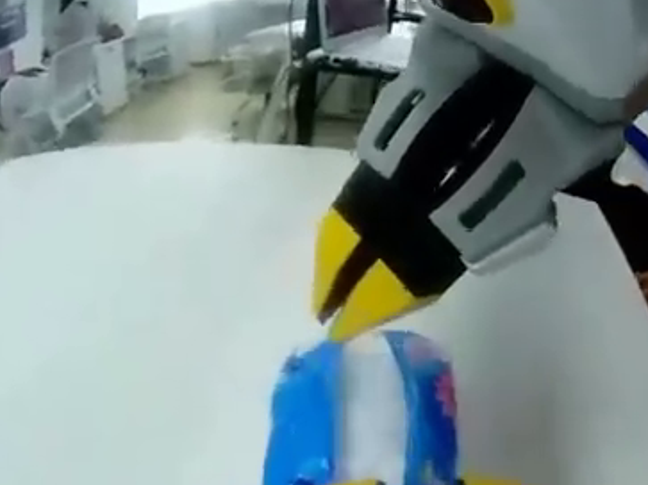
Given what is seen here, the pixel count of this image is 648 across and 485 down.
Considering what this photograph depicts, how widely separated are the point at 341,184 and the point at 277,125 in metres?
1.94

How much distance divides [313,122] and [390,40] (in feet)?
0.73

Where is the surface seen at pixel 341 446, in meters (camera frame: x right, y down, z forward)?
(0.004, 0.083, 0.140)

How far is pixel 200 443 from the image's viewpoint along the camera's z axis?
19.8 centimetres

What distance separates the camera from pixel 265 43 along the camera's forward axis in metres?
1.91

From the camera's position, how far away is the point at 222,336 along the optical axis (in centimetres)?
26.1

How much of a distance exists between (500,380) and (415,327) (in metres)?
0.07

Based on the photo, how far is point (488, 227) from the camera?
108mm

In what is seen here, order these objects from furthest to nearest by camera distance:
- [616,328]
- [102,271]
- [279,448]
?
1. [102,271]
2. [616,328]
3. [279,448]

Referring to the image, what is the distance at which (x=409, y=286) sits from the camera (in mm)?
125

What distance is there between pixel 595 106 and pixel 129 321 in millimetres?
316

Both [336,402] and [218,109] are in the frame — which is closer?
[336,402]

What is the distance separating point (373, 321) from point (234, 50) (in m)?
2.30

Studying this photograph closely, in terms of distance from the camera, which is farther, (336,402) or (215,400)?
(215,400)

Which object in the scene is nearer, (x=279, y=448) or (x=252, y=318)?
(x=279, y=448)

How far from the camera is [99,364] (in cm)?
24.2

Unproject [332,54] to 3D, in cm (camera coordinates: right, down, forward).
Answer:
(-0.3, -27.6, 50.7)

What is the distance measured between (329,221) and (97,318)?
0.802 ft

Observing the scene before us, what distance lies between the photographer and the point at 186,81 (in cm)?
388.2

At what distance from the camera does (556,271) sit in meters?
0.31

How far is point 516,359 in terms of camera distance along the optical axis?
23.5 cm

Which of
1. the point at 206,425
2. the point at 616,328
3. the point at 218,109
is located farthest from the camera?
the point at 218,109

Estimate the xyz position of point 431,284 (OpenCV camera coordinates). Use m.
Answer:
(0.036, 0.014, 0.123)
